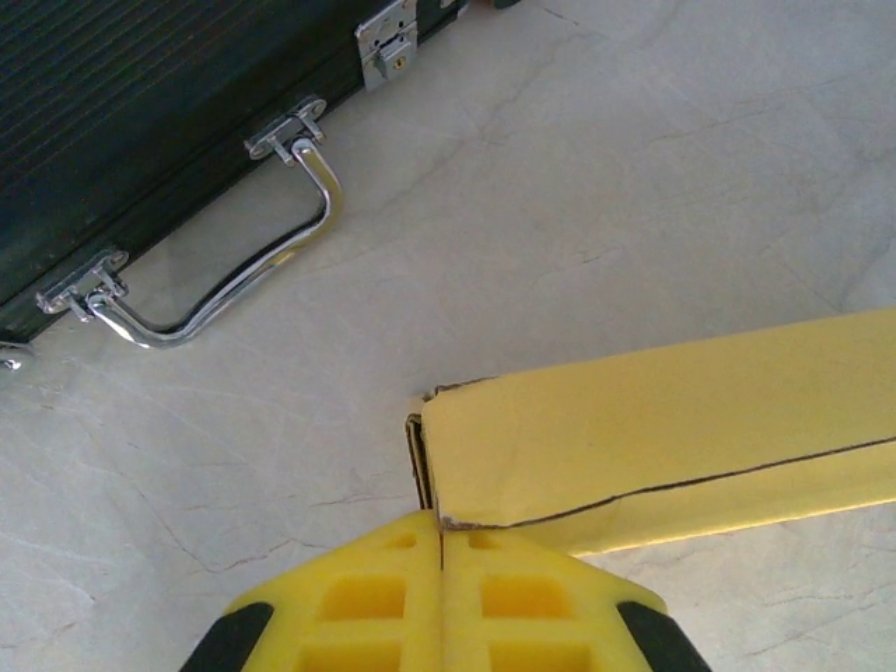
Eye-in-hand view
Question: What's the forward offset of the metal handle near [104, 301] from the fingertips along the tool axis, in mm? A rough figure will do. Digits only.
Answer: 121

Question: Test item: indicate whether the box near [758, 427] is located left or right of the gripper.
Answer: right

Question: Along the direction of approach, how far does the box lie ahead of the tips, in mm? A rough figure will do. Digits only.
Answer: 7

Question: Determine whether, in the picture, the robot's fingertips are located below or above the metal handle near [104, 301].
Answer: below

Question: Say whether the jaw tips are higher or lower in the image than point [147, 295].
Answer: lower

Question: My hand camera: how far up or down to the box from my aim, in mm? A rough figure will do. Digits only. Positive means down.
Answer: -19

